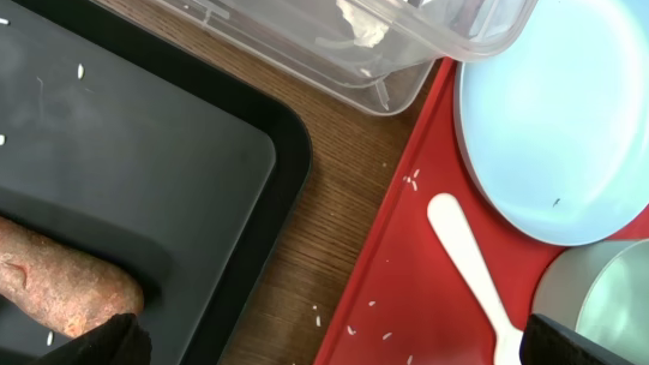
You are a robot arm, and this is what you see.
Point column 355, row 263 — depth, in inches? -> The depth is 9.1in.
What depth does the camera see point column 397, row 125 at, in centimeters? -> The depth is 23.4cm.
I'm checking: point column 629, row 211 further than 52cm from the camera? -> No
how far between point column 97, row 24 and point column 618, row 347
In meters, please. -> That's roughly 0.387m.
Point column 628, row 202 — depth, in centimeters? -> Around 26.5cm.
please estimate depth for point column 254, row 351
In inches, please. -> Roughly 8.6in.
